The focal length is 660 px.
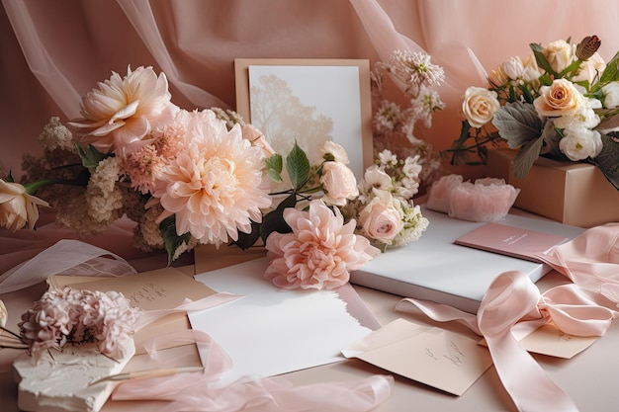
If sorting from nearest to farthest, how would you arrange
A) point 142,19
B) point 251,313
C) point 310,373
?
1. point 310,373
2. point 251,313
3. point 142,19

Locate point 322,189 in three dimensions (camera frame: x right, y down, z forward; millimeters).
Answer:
(20, -25, 964)

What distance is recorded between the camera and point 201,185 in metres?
0.82

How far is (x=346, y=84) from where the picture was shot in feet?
3.92

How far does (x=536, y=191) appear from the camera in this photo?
3.76 ft

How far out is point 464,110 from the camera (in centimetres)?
117

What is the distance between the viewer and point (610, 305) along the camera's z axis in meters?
0.83

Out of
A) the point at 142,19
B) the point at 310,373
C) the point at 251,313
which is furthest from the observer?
the point at 142,19

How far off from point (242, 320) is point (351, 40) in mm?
653

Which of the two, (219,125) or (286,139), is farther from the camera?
(286,139)

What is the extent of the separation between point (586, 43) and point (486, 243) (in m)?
0.39

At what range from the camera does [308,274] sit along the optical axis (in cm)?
88

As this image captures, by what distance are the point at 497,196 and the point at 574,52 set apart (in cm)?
30

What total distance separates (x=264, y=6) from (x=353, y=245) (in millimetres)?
506

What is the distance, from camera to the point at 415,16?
4.09 ft

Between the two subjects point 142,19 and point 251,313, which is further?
point 142,19

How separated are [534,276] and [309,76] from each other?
525 millimetres

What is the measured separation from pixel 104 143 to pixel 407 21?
65 cm

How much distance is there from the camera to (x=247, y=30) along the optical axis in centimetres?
117

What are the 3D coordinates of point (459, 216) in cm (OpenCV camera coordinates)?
(26, 2, 113)

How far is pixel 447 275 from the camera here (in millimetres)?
890

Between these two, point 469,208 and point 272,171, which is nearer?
point 272,171

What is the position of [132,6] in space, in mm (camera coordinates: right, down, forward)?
(-286, -324, 1067)
